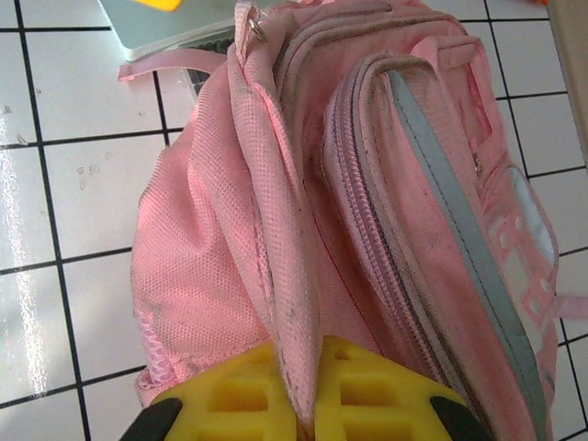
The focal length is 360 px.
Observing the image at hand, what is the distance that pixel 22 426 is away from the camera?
0.274 meters

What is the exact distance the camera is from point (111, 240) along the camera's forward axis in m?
0.305

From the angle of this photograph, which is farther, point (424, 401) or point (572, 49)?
point (572, 49)

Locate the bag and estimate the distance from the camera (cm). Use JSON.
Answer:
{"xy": [229, 239], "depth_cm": 7.9}

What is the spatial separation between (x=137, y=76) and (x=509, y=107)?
41.9cm

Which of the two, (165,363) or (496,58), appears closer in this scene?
(165,363)

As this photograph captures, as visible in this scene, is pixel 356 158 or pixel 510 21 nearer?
pixel 356 158

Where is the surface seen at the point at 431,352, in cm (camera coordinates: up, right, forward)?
(-3.8, 4.1, 10.8)

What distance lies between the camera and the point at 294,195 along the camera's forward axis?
79mm

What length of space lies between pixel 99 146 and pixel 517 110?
46.6 cm

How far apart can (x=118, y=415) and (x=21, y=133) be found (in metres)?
0.244

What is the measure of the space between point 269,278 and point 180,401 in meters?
0.027

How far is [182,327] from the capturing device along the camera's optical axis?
9.2 cm

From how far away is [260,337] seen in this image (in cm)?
8.9

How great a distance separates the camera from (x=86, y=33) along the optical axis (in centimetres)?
31.8

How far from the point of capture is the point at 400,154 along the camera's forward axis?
4.79 inches

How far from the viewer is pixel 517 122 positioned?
0.439 m

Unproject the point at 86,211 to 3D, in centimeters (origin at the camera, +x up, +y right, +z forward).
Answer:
(1.1, -17.3, 30.2)
